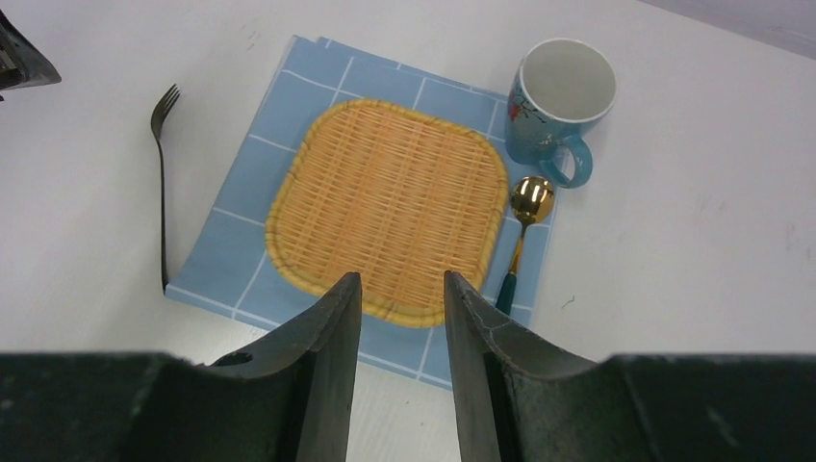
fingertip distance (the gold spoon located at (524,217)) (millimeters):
273
